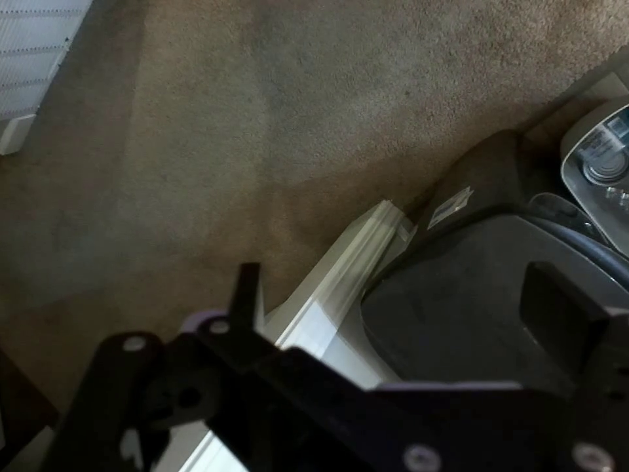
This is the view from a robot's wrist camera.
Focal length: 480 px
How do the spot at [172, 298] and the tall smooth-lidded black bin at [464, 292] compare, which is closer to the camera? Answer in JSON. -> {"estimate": "tall smooth-lidded black bin at [464, 292]"}
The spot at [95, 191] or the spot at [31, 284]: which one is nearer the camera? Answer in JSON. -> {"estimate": "spot at [95, 191]"}
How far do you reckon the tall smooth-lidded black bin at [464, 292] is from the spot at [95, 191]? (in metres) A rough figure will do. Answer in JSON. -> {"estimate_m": 1.5}
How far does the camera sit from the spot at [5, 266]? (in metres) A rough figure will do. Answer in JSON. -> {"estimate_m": 2.0}
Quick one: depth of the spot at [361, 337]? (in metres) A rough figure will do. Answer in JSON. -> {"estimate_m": 0.8}
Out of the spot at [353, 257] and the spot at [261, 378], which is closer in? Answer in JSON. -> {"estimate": "spot at [261, 378]"}
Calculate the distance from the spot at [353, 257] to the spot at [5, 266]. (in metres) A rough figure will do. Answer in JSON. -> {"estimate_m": 1.8}
